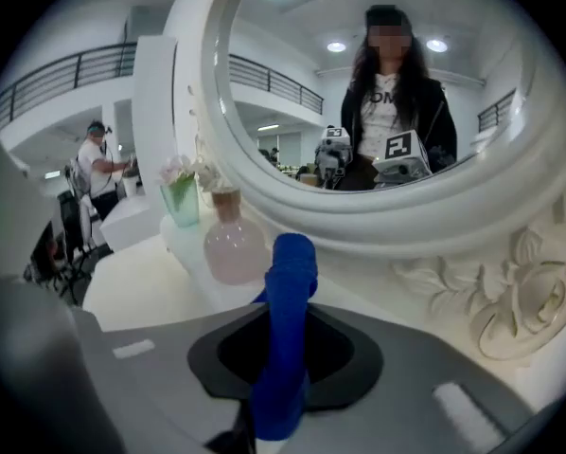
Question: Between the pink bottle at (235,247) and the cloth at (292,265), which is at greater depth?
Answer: pink bottle

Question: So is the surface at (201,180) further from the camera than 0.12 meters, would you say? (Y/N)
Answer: Y

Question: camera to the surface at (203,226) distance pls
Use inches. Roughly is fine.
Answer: 12

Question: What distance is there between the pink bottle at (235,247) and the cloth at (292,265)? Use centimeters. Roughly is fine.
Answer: 8

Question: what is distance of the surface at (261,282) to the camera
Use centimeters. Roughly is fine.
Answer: 16

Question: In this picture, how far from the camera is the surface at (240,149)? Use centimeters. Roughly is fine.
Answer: 20

